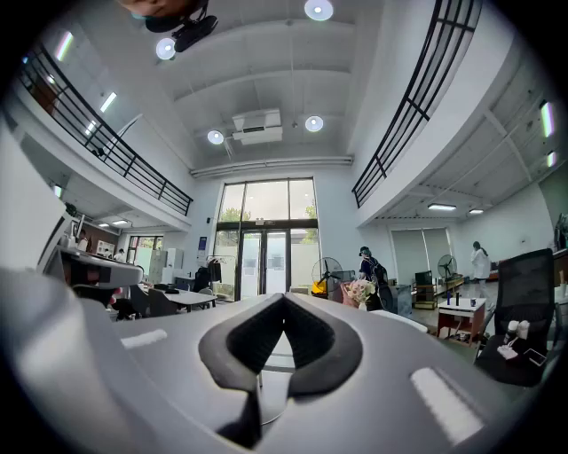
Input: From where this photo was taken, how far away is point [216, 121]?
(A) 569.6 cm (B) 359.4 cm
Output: (B) 359.4 cm
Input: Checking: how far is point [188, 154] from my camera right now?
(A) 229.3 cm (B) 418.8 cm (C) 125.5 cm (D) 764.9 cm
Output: (B) 418.8 cm
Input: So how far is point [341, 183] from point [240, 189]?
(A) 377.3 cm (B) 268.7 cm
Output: (A) 377.3 cm
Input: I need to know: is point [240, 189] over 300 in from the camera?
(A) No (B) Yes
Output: (A) No
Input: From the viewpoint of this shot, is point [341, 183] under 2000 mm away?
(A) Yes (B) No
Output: (B) No
